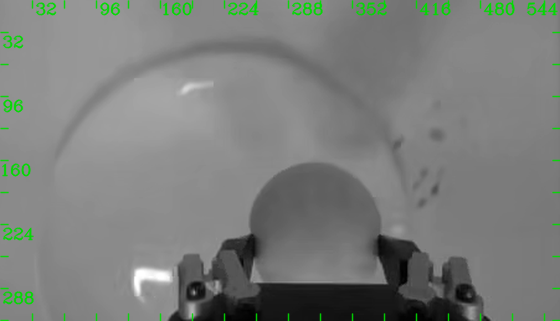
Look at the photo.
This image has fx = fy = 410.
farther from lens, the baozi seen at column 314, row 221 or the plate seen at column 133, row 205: plate
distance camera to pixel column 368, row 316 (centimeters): 14.4
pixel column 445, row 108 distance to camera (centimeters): 40.1
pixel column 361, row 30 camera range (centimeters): 39.3
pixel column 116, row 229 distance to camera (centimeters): 35.8
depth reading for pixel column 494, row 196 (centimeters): 40.3
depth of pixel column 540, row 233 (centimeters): 40.6
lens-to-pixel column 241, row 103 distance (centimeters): 36.8
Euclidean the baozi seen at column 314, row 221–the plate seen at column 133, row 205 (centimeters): 19.7
